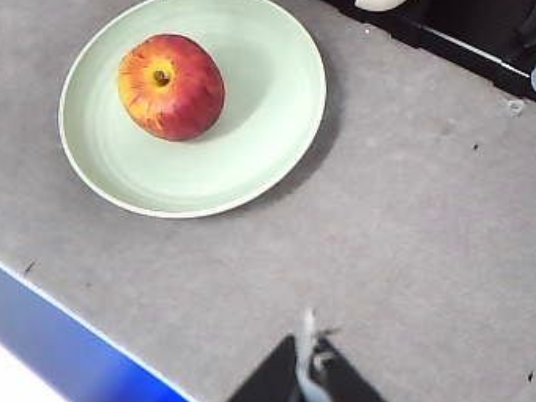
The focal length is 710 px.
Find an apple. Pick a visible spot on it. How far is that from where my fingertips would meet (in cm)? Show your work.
Where the fingertips would meet: at (306, 354), depth ≈ 13.4 cm
Apple: at (171, 84), depth ≈ 48.0 cm
Ahead = object depth − fingertip depth = 48.0 − 13.4 = 34.6 cm
Right of the fingertips ≈ -9.2 cm
Down from the fingertips ≈ -11.6 cm
Total distance = √(ahead² + right² + down²) = √(34.6² + (-9.2)² + (-11.6)²) = 37.6 cm
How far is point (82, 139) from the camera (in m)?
0.53
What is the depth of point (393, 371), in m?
0.45
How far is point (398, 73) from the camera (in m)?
0.54
